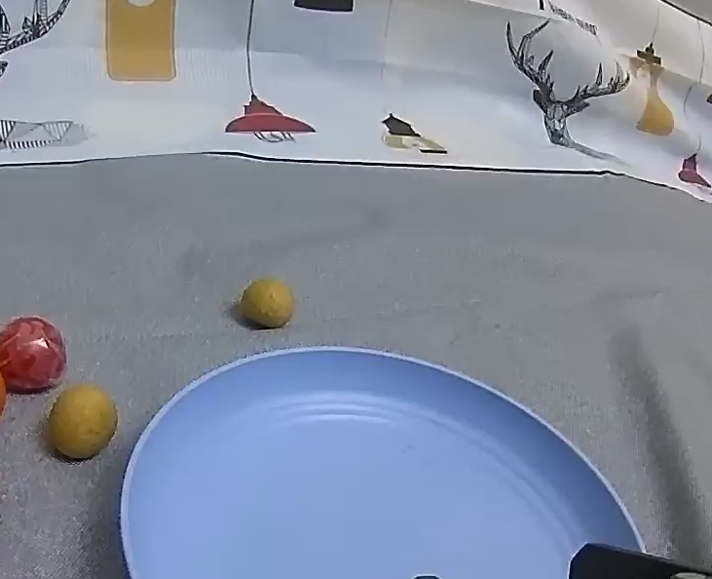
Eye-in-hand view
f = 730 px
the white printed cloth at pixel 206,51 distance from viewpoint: 61.5 centimeters
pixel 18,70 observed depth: 53.7 centimeters
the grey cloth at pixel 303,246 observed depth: 44.8 centimeters
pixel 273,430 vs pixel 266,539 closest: Pixel 266,539
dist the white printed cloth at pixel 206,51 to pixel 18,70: 16.4 centimeters
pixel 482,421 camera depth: 31.5 centimeters
